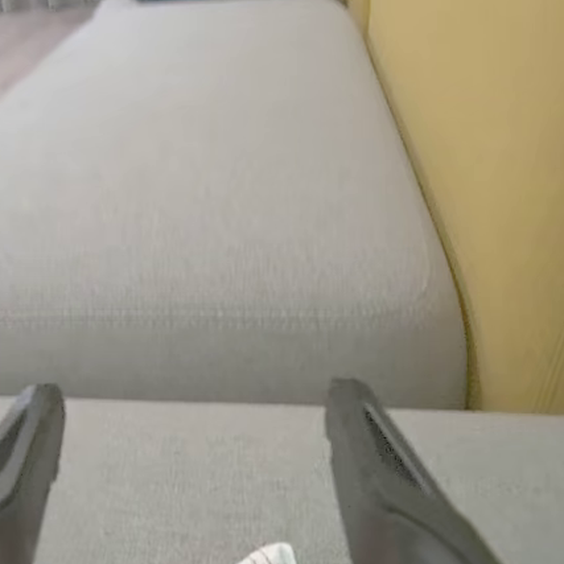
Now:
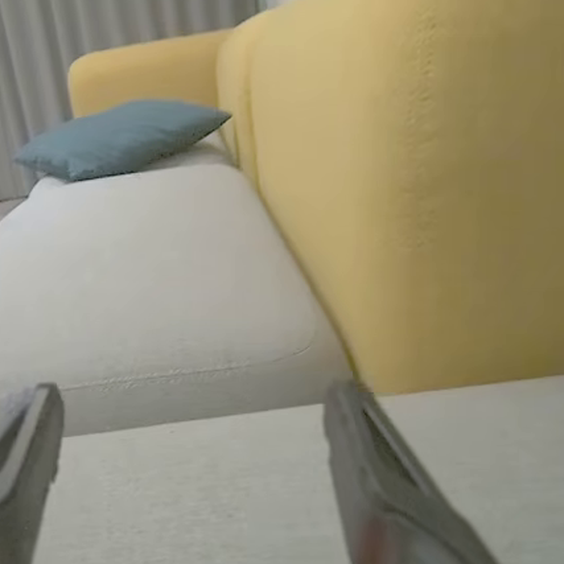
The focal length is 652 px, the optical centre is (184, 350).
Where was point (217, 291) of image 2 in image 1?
[309, 199]
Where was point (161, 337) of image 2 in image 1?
[233, 263]
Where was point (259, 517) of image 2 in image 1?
out of view
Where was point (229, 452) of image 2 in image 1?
[313, 510]
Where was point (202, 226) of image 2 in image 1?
[298, 93]
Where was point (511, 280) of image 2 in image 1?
out of view
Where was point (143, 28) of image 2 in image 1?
out of view
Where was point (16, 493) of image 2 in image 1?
on the gripper
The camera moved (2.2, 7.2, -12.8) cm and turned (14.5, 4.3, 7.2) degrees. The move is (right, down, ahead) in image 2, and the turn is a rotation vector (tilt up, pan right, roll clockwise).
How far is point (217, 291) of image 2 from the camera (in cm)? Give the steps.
In image 1: (309, 199)
Lens distortion: small
With the camera's turn undone = (309, 199) rotated by (-14.5, -4.3, -7.2) degrees = (247, 356)
Parallax in y = 356 − 291 = 65 px
Pixels from centre = 356 − 350 = 6 px
Depth = (focal length × move down − pixels from centre × move ahead) / parallax = (652 × 7.2 − 6 × (-12.8)) / 65 = (4694.4 − (-76.8)) / 65 = 4771.2 / 65 = 73.4 cm
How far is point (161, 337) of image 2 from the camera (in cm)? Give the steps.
In image 1: (233, 263)
Lens distortion: small
With the camera's turn undone = (233, 263) rotated by (-14.5, -4.3, -7.2) degrees = (183, 426)
Parallax in y = 426 − 337 = 89 px
Pixels from centre = 426 − 350 = 76 px
Depth = (focal length × move down − pixels from centre × move ahead) / parallax = (652 × 7.2 − 76 × (-12.8)) / 89 = (4694.4 − (-972.8)) / 89 = 5667.2 / 89 = 63.7 cm
